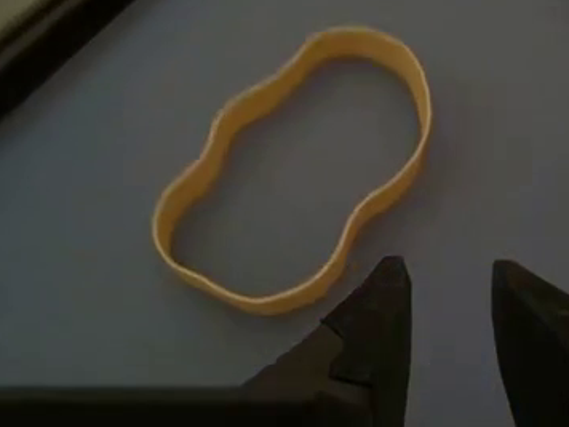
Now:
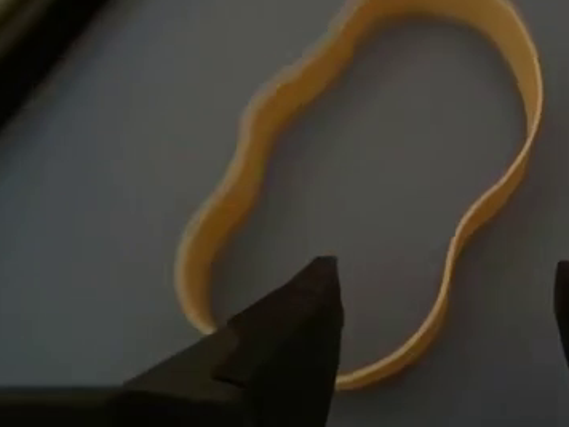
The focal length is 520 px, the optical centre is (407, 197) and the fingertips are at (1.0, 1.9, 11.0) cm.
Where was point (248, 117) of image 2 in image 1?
[218, 120]
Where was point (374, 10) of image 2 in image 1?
[322, 50]
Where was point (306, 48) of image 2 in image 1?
[267, 74]
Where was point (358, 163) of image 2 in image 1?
[295, 159]
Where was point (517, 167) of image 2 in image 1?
[410, 166]
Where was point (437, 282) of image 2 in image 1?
[334, 243]
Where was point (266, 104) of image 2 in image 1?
[231, 112]
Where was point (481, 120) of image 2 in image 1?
[388, 134]
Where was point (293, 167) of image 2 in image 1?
[246, 158]
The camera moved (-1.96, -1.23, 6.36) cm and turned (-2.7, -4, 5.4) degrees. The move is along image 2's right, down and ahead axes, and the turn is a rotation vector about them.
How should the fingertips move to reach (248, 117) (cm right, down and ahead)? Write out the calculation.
In image 1: (218, 120)
Lens distortion: small
Without the rotation = (218, 120) rotated by (2.7, 4, -5.4) degrees = (250, 113)
Parallax in y = 113 - 117 = -4 px, too small to triangulate
Estimated depth: about 17.2 cm
Right of the camera = (x - centre x) * depth / focal length = (248 - 407) * 17.2 / 520 = -5.3 cm
Down from the camera = (y - centre y) * depth / focal length = (117 - 197) * 17.2 / 520 = -2.6 cm
Offset = (right, down, depth) - fingertips = (-5.3, -2.6, 17.2) - (1.0, 1.9, 11.0) = (-6.3, -4.5, 6.2) cm
Between the fingers? no
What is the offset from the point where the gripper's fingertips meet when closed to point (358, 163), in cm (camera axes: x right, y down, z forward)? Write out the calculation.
In image 1: (295, 159)
Lens distortion: small
Without the rotation = (295, 159) rotated by (2.7, 4, -5.4) degrees = (328, 144)
Parallax in x = 328 - 358 = -30 px
Pixels from centre = 328 - 407 = -79 px
Depth = (focal length * move right - pixels from centre * move ahead) / parallax = (520 * (-1.96) - (-79) * 6.36) / (-30) = (-1019.2 - (-502.44)) / (-30) = -516.76 / (-30) = 17.2 cm
Right of the camera = (x - centre x) * depth / focal length = (358 - 407) * 17.2 / 520 = -1.6 cm
Down from the camera = (y - centre y) * depth / focal length = (163 - 197) * 17.2 / 520 = -1.1 cm
Offset = (right, down, depth) - fingertips = (-1.6, -1.1, 17.2) - (1.0, 1.9, 11.0) = (-2.6, -3.0, 6.2) cm
Between the fingers? no
